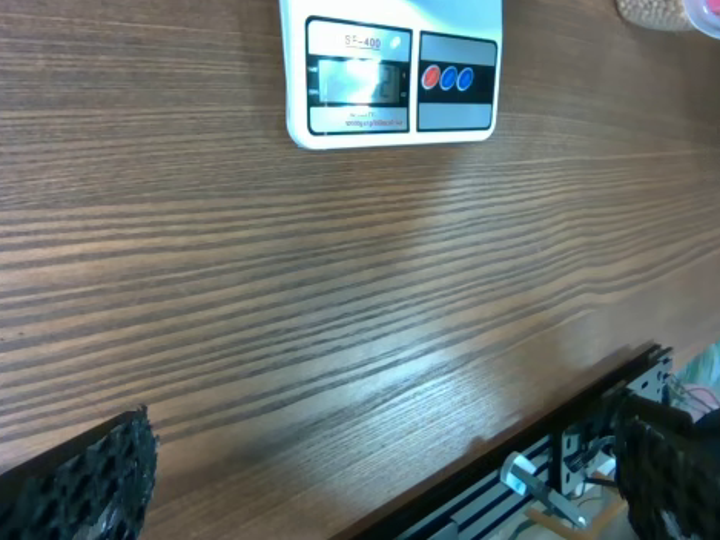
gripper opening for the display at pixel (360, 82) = 2.1 cm
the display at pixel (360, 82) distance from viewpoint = 25.9 cm
